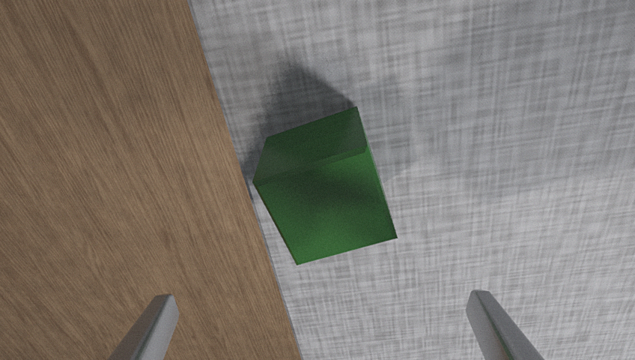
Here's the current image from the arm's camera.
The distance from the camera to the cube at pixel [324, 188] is 4 in.
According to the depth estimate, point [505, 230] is 7 in from the camera.
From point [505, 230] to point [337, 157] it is 4 in.
